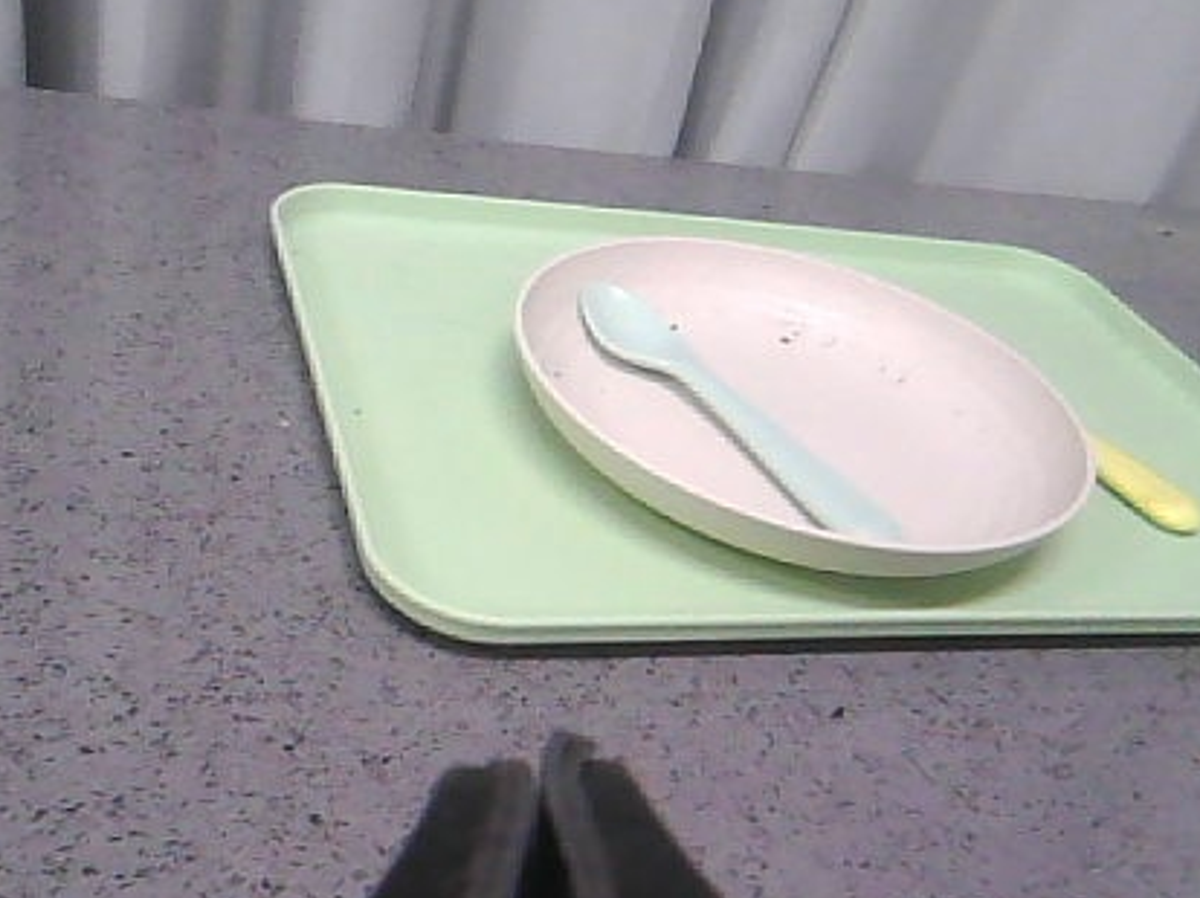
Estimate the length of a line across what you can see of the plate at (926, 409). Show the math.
Actual size ≈ 19.2 cm
Edge pixels: (517, 315), (1083, 504)
Size in pixels = √((1083 - 517)² + (504 - 315)²) = 597 px
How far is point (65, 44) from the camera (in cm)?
61.9
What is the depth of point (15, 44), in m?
0.604
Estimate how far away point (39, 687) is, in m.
0.332
